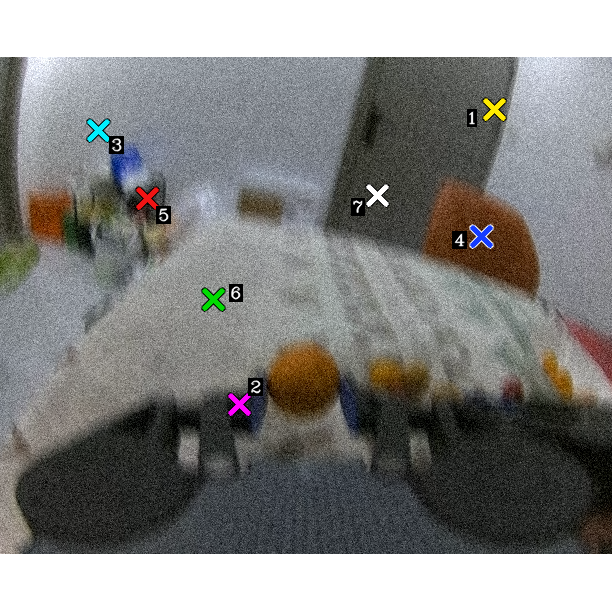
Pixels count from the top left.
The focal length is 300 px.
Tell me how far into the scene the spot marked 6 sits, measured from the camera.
Around 0.27 m

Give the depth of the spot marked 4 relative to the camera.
Around 0.75 m

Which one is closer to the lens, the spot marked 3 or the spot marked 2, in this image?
The spot marked 2

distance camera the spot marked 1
Around 1.20 m

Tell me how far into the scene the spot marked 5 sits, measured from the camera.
Around 1.39 m

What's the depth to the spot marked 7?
Around 1.58 m

